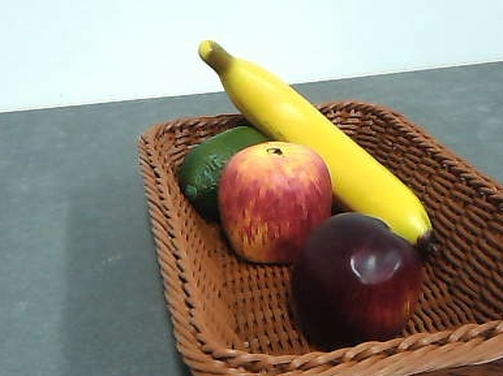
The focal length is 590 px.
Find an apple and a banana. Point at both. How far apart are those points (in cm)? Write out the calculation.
Apple: at (274, 186), depth ≈ 33.2 cm
Banana: at (366, 188), depth ≈ 37.4 cm
Difference in the image plane ≈ 6.1 cm
Depth difference = 37.4 - 33.2 = 4.2 cm
Straight-line distance = √(difference in the image plane² + depth difference²) = √(6.1² + 4.2²) = 7.4 cm
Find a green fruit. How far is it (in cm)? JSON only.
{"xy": [198, 174], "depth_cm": 39.4}
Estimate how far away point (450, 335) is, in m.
0.227
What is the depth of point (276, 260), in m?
0.361
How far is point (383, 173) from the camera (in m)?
0.380
